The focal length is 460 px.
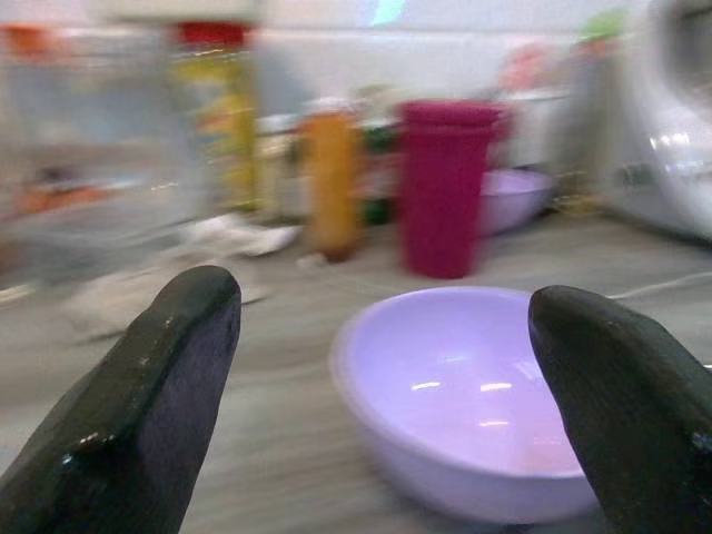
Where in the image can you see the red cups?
(445, 184)

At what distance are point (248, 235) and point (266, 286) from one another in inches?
5.04

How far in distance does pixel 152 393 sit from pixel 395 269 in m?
0.41

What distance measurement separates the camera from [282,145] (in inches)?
22.91

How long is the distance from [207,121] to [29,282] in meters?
0.29

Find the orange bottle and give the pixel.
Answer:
(335, 179)

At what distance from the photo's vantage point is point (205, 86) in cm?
57.2

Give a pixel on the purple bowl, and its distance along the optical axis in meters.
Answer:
(467, 402), 0.250 meters

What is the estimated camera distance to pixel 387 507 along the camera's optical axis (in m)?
0.21

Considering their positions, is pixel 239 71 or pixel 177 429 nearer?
pixel 177 429

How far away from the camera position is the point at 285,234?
0.53 meters

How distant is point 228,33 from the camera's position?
1.797 feet

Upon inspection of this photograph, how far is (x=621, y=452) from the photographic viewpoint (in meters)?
0.07

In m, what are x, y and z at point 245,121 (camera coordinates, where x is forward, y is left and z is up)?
(0.597, 0.153, 0.192)

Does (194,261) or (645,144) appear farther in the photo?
(645,144)

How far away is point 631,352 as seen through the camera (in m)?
0.07

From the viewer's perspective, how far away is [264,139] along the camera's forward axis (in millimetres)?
597

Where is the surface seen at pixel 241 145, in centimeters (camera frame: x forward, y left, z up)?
(60.0, 15.9, 16.1)

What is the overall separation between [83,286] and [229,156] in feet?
0.85

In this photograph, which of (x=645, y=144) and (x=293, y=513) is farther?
(x=645, y=144)
